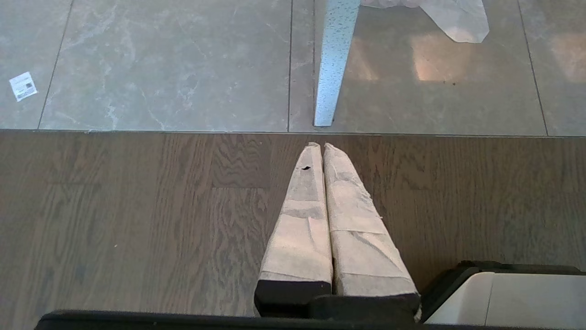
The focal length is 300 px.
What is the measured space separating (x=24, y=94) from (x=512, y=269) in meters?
1.098

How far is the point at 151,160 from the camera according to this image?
706 mm

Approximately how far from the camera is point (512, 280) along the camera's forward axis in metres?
0.385

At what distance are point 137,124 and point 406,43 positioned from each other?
72.1 cm

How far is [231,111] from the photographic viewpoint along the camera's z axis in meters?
0.739

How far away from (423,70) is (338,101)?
9.37 inches

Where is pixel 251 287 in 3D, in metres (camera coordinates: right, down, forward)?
(-0.086, 0.247, 0.625)

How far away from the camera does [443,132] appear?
0.716m

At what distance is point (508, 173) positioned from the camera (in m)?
0.687

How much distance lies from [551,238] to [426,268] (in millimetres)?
287

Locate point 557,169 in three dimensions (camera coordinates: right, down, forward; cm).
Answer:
(61.8, -0.2, 68.7)

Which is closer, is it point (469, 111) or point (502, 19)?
point (469, 111)

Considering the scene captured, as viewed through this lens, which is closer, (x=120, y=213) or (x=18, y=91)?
(x=120, y=213)

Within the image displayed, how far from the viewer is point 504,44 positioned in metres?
0.774

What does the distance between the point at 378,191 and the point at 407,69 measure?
0.332 meters

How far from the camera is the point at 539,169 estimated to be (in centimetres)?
68.7

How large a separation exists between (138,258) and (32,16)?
2.452ft

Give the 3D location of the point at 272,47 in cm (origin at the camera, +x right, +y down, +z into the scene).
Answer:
(-5.2, -32.4, 78.6)

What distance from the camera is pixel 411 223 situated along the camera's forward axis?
66.6 cm

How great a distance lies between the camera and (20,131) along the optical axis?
736mm
